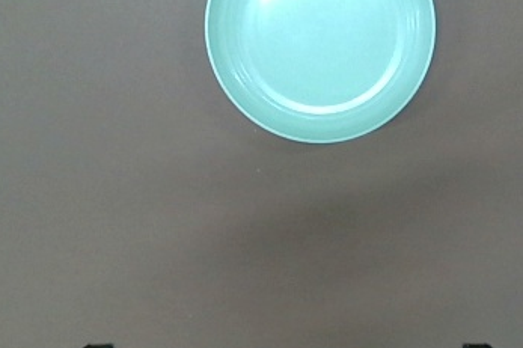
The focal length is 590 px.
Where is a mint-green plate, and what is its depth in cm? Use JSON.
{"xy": [320, 20], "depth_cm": 51.5}
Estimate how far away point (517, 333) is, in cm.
58.8
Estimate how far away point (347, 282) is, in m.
0.573
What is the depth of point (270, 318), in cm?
58.1
